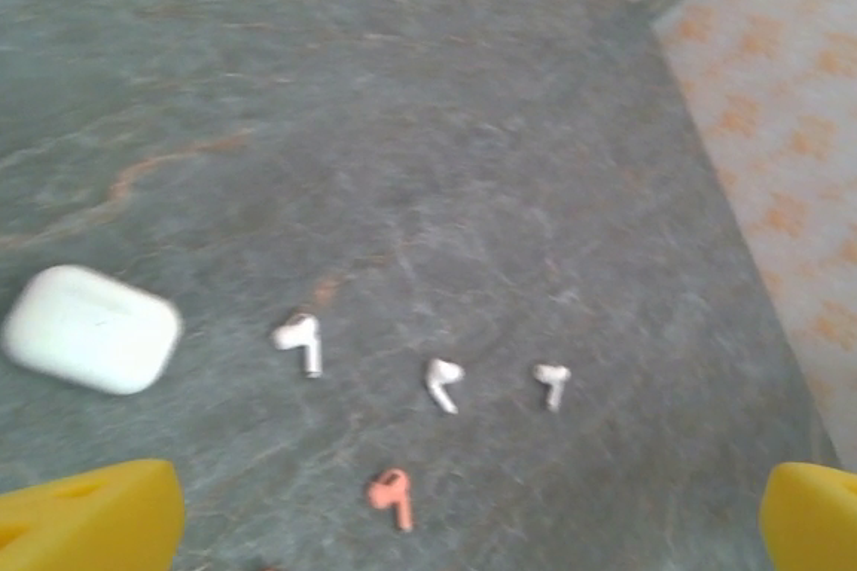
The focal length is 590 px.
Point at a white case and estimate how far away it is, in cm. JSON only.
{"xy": [91, 329], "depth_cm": 23.7}
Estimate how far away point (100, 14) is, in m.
0.311
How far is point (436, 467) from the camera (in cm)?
33.4
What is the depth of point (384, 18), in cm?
44.9
